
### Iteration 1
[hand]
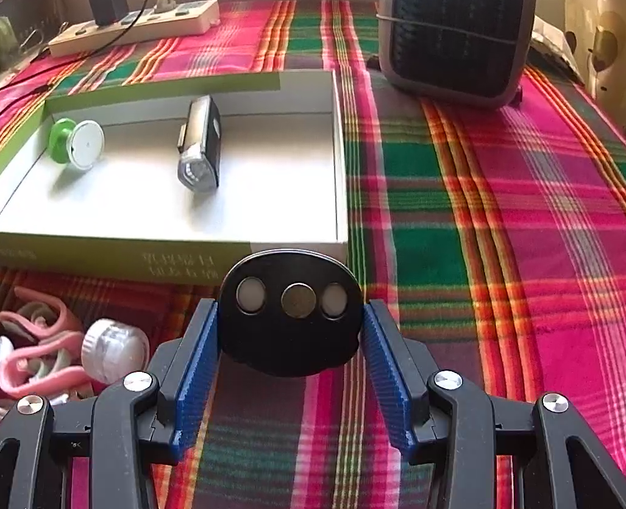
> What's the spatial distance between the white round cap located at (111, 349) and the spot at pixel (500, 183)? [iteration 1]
228 millimeters
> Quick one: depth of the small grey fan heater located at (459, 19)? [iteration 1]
207 millimeters

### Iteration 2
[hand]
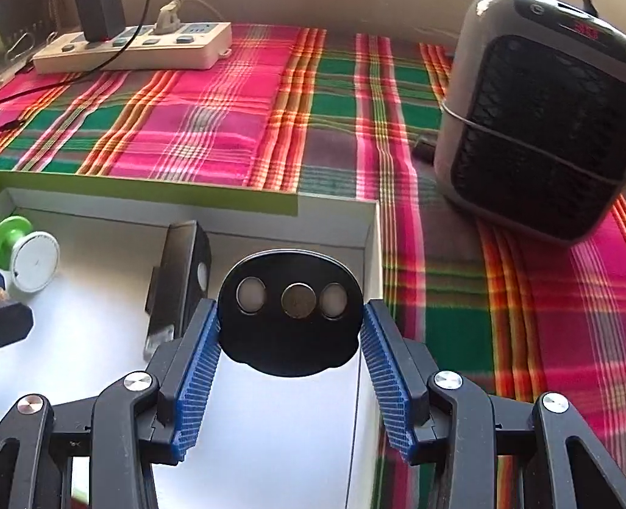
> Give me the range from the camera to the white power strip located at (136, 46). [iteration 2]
307 millimeters
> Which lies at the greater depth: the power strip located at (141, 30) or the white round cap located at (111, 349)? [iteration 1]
the power strip
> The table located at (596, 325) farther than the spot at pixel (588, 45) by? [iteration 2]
57 millimeters
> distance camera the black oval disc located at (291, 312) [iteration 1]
114 millimeters
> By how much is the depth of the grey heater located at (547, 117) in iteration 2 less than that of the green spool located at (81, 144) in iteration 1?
63 millimeters
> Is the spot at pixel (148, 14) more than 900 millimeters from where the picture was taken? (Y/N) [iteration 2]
N
